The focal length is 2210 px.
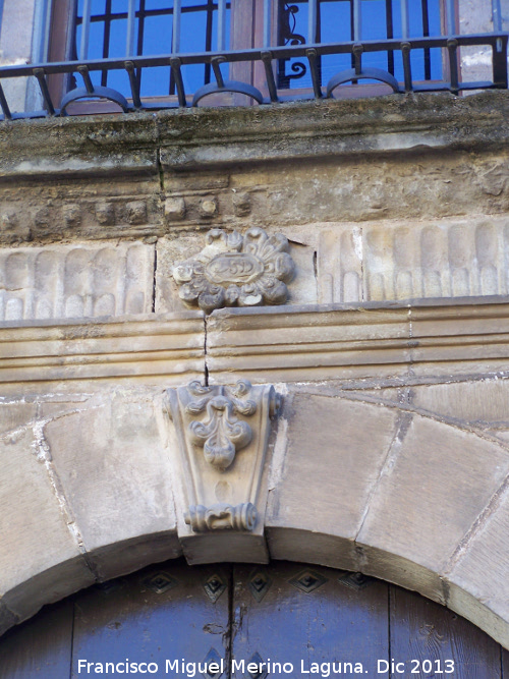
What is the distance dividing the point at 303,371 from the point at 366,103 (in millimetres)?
900

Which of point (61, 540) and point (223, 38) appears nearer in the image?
point (61, 540)

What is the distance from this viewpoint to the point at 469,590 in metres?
5.26

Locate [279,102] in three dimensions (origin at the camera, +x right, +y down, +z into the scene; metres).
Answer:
(0.07, -0.71, 6.61)

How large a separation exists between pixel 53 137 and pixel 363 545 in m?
1.80

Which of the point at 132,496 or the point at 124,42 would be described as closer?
the point at 132,496

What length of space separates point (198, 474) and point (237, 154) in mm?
1212

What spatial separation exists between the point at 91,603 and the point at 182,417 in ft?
1.90

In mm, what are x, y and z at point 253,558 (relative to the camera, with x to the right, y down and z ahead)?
(-1, 578, 5844)

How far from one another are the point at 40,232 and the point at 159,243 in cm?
37

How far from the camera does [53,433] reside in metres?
5.96

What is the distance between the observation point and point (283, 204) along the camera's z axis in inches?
257

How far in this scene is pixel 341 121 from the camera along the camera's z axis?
6422 mm

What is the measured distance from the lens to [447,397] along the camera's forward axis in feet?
19.1

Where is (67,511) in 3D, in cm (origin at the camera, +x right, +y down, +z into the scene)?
(-48, 44, 571)

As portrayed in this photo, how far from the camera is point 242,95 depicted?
717 cm

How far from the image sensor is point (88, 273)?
6.52 metres

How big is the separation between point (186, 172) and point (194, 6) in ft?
4.21

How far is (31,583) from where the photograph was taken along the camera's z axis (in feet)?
18.4

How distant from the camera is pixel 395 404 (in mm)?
5805

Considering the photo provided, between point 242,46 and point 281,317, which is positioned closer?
point 281,317
